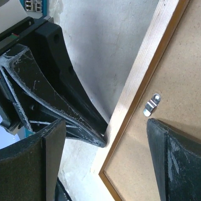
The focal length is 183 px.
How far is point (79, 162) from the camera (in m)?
0.296
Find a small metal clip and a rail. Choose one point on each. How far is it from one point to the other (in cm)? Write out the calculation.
Small metal clip: at (151, 105), depth ≈ 14.9 cm
Rail: at (141, 67), depth ≈ 14.3 cm
Gap across the image ≈ 3.1 cm
Depth gap = 14.9 - 14.3 = 0.6 cm
Straight-line distance = √(gap across the image² + depth gap²) = √(3.1² + 0.6²) = 3.2 cm
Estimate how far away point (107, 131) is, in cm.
19.0
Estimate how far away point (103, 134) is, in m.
0.195
